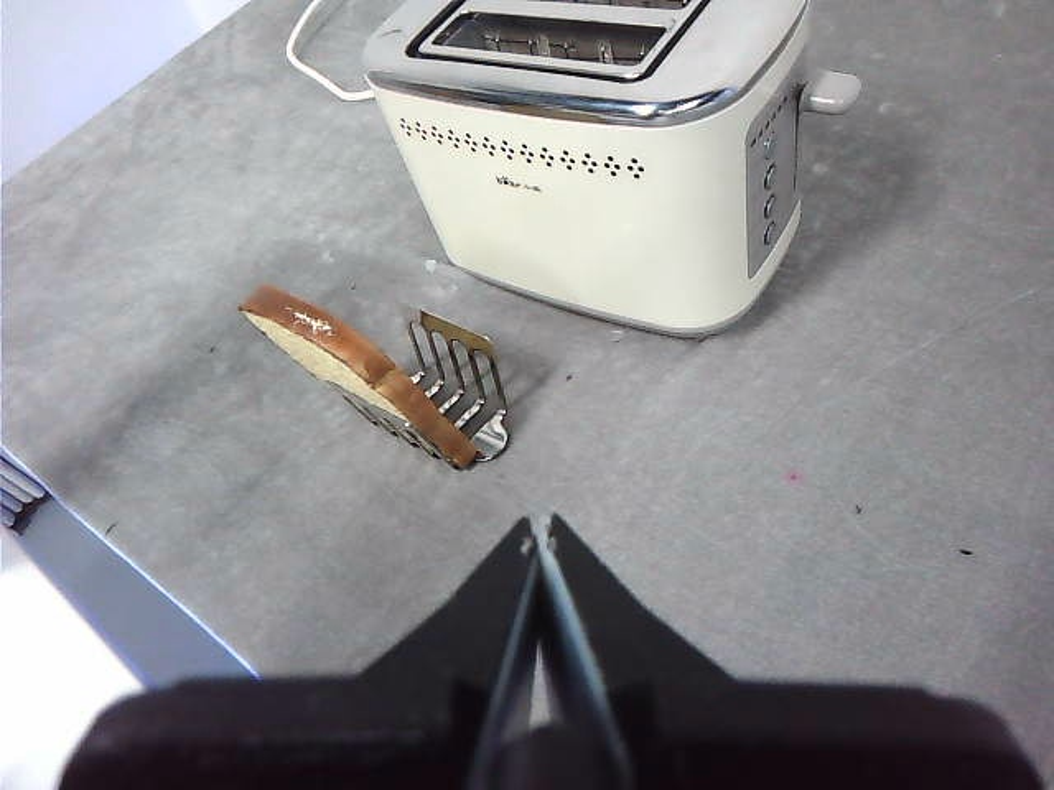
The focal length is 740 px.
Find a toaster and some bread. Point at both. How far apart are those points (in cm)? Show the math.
Toaster: pixel (598, 148), depth ≈ 37.8 cm
Bread: pixel (341, 357), depth ≈ 36.9 cm
Gap in the image plane ≈ 16.7 cm
Depth gap = 37.8 - 36.9 = 0.9 cm
Straight-line distance = sqrt(gap in the image plane^2 + depth gap^2) = sqrt(16.7^2 + 0.9^2) = 16.7 cm
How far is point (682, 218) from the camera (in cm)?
39.6
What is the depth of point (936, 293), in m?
0.47
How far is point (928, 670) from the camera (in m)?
0.34
